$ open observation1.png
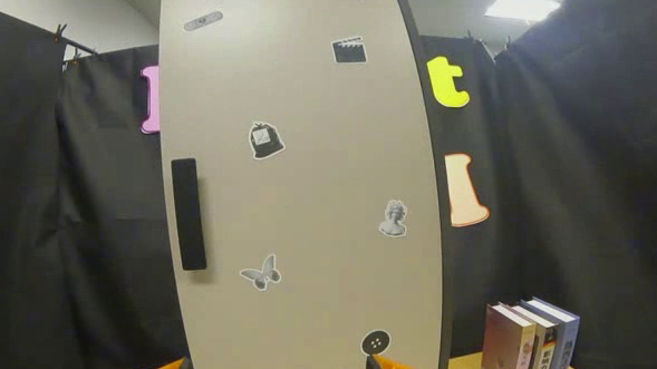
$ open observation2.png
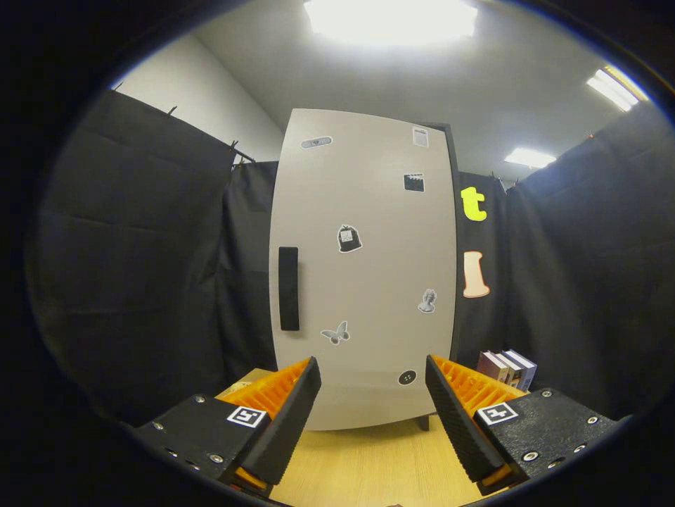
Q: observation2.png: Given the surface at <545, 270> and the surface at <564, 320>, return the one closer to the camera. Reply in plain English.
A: Going with the surface at <564, 320>.
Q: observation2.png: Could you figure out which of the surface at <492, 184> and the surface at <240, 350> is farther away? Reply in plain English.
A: The surface at <492, 184>, by depth.
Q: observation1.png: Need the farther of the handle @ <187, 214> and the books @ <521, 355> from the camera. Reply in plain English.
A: Looks like the books.
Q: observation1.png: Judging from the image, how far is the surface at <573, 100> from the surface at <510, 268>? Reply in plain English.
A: Best guess: 72.8 cm.
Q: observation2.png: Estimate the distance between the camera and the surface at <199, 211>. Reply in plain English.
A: About 93.5 cm from the camera.
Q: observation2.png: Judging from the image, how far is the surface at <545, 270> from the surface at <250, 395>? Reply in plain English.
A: It comes to 127.2 cm.
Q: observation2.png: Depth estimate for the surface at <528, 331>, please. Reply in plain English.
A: 79.1 cm or so.
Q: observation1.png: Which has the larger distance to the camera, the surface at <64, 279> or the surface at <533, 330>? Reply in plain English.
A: It's the surface at <64, 279>.
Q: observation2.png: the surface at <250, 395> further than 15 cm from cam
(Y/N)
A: N
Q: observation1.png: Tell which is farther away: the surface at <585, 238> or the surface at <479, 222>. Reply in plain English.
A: I'd go with the surface at <479, 222>.
